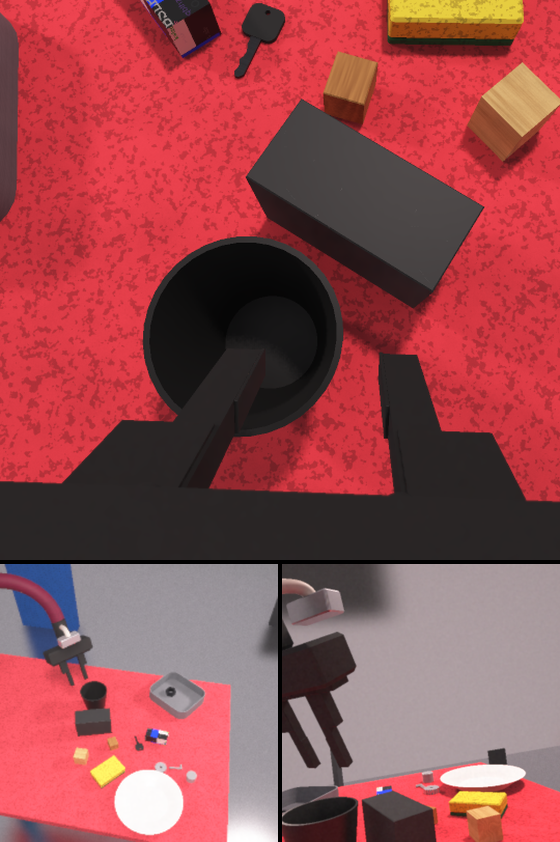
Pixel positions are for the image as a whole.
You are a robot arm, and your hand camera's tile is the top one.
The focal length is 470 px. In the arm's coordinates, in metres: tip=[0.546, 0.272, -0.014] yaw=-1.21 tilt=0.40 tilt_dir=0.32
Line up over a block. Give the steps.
Block: pixel (349, 87)
Spot straight below the gripper: (328, 363)
Offset right in the image ≈ 0.005 m
Offset up in the image ≈ 0.174 m
Image right, in the arm's axes = (cos(yaw), sin(yaw)) = (cos(-1.21), sin(-1.21)) = (0.353, -0.936)
Image up, in the arm's axes = (-sin(yaw), cos(yaw)) = (0.936, 0.353)
Move = offset right · image right + offset up · image up = 0.005 · (0.353, -0.936) + 0.174 · (0.936, 0.353) = (0.165, 0.057) m
Goal = tip + move = (0.546, 0.272) + (0.165, 0.057) = (0.711, 0.329) m
Distance to move = √(0.165² + 0.057²) = 0.175 m
Lined up before moving (within 0.02 m)? 0.175 ≥ 0.02, so no
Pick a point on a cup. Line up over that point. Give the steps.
Cup: pixel (246, 314)
Spot straight below the gripper: (328, 363)
Offset right in the image ≈ -0.056 m
Offset up in the image ≈ 0.028 m
Image right, in the arm's axes = (cos(yaw), sin(yaw)) = (cos(-1.21), sin(-1.21)) = (0.353, -0.936)
Image up, in the arm's axes = (-sin(yaw), cos(yaw)) = (0.936, 0.353)
Move = offset right · image right + offset up · image up = -0.056 · (0.353, -0.936) + 0.028 · (0.936, 0.353) = (0.006, 0.062) m
Goal = tip + move = (0.546, 0.272) + (0.006, 0.062) = (0.552, 0.334) m
Distance to move = √(0.006² + 0.062²) = 0.062 m
Lined up before moving (within 0.02 m)? 0.062 ≥ 0.02, so no
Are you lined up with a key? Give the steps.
Key: pixel (259, 32)
Spot straight below the gripper: (328, 363)
Offset right in the image ≈ -0.060 m
Offset up in the image ≈ 0.228 m
Image right, in the arm's axes = (cos(yaw), sin(yaw)) = (cos(-1.21), sin(-1.21)) = (0.353, -0.936)
Image up, in the arm's axes = (-sin(yaw), cos(yaw)) = (0.936, 0.353)
Move = offset right · image right + offset up · image up = -0.060 · (0.353, -0.936) + 0.228 · (0.936, 0.353) = (0.192, 0.137) m
Goal = tip + move = (0.546, 0.272) + (0.192, 0.137) = (0.738, 0.409) m
Distance to move = √(0.192² + 0.137²) = 0.236 m
Lined up (within 0.02 m)? 0.236 ≥ 0.02, so no
